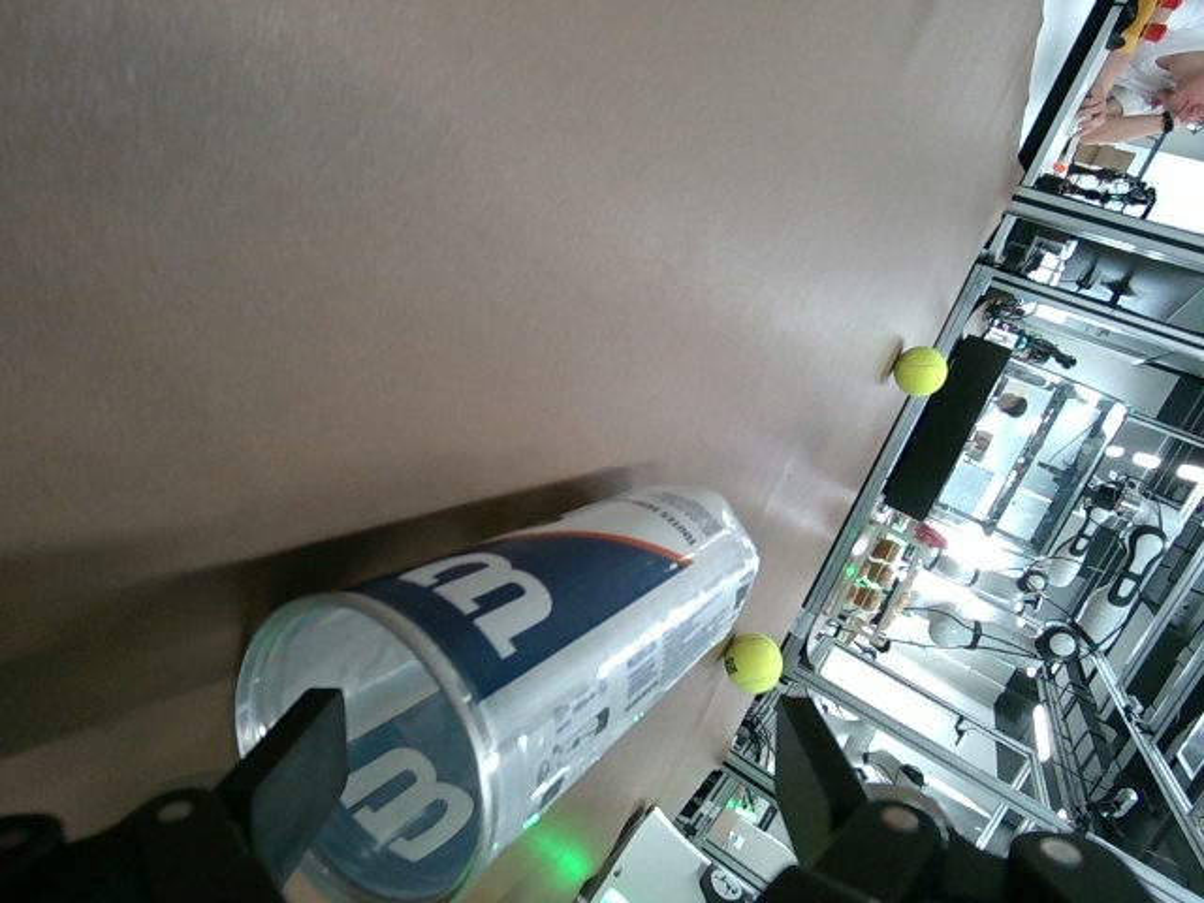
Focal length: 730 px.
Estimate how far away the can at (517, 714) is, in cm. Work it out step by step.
True span ≈ 6.7 cm
Edge pixels: (465, 551), (547, 807)
Span in pixels = √((547 − 465)² + (807 − 551)²) = 269 px
Depth = focal length × true span ÷ span in pixels = 730 × 6.7 ÷ 269 = 18.2 cm
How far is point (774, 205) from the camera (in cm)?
33.9
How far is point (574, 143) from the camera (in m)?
0.193
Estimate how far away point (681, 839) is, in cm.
83.2
